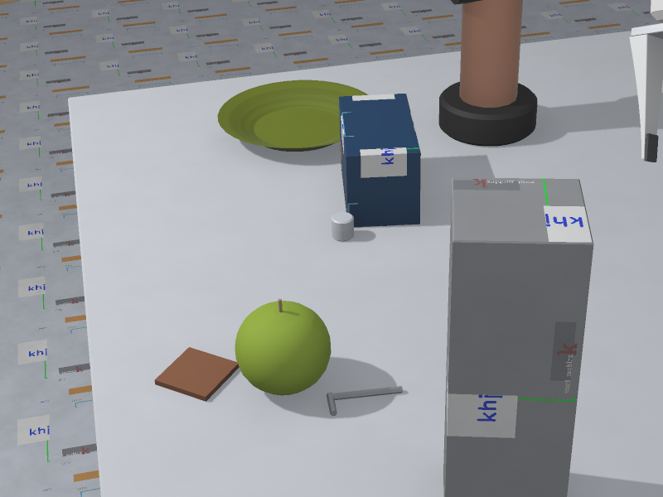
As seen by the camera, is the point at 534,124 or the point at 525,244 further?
the point at 534,124

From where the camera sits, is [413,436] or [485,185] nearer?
[485,185]

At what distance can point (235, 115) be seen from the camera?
1.202 meters

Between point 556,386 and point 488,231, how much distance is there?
10.2 centimetres

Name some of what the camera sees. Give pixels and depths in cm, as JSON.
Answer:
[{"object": "box", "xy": [379, 160], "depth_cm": 98.9}, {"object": "tile", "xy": [196, 373], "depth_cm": 84.2}]

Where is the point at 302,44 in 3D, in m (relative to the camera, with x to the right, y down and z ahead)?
(-0.096, -0.668, 3.721)

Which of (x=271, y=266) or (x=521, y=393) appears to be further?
(x=271, y=266)

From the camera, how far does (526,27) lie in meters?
3.785

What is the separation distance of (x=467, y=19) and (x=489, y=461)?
0.576 metres

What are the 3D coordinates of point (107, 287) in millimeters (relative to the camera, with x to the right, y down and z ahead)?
(-188, 33, 953)

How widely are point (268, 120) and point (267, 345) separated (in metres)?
0.471

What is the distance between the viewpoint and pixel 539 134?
1173 millimetres

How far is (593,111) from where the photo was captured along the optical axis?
3.989ft

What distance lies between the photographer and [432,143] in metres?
1.162

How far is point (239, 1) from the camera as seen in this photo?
161.17 inches

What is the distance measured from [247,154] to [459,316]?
584 mm

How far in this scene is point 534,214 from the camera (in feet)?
1.979

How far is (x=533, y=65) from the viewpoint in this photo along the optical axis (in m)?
1.326
